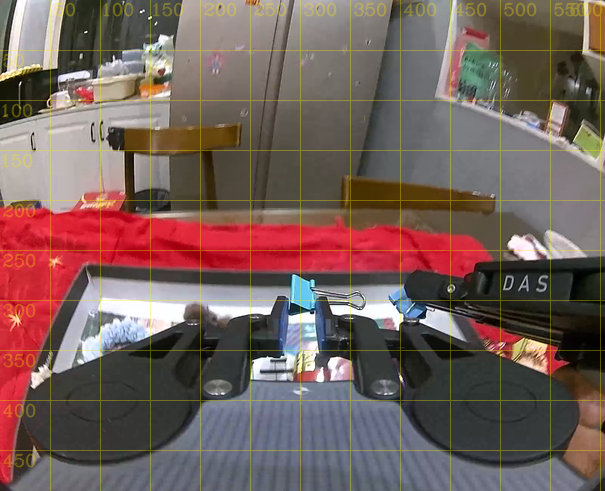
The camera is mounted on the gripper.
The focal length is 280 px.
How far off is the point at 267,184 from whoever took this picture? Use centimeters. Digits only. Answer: 130.7
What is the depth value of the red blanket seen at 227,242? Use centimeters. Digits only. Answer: 30.0
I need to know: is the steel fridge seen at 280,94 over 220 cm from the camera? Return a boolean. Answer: False
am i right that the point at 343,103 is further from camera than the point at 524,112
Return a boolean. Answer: True
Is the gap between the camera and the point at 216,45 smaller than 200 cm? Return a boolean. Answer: True
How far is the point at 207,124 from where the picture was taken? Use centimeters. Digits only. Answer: 106.7
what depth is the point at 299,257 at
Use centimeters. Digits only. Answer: 30.7
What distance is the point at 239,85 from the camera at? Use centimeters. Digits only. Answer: 102.1
